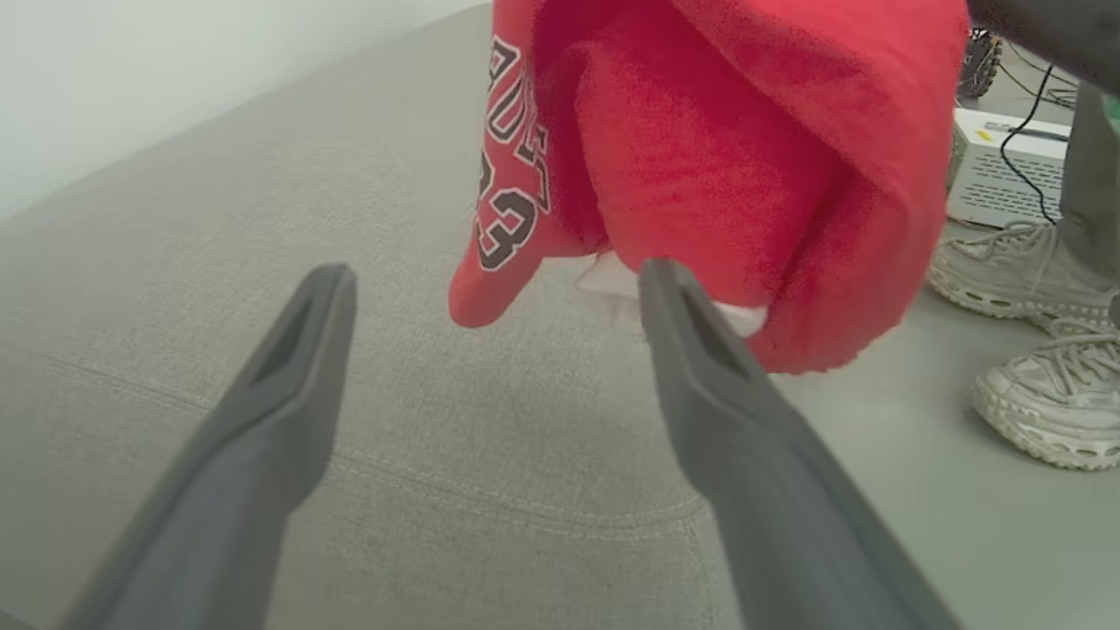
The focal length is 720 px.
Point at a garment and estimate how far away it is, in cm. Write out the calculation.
Position in the image: (729, 24)
Edges: (493, 13), (955, 81)
Size in the image = √((955 - 493)² + (81 - 13)²) = 467 px
Actual size ≈ 10.3 cm
Distance = focal length · actual size / size in the image = 720 · 10.3 / 467 = 15.9 cm
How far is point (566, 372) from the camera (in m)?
0.359
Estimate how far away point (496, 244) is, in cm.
20.0
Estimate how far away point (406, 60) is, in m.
0.822
